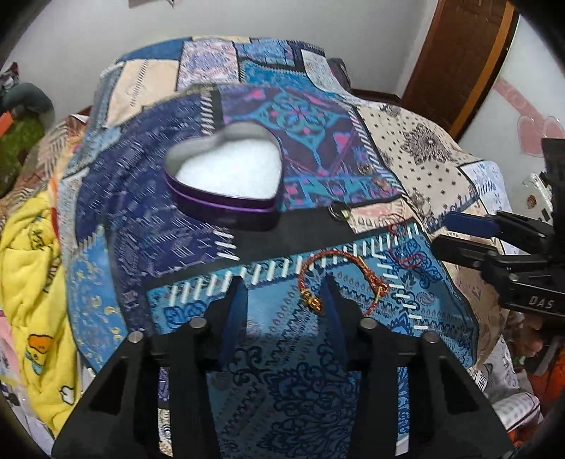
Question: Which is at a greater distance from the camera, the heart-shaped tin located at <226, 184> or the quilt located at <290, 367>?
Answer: the heart-shaped tin

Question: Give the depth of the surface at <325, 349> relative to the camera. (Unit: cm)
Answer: 11.8cm

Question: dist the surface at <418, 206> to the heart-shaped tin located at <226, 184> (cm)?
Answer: 21.7cm

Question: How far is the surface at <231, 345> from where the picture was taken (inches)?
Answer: 3.0in

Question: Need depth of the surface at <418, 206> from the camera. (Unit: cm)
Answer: 22.5cm

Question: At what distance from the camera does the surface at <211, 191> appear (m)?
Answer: 0.135m

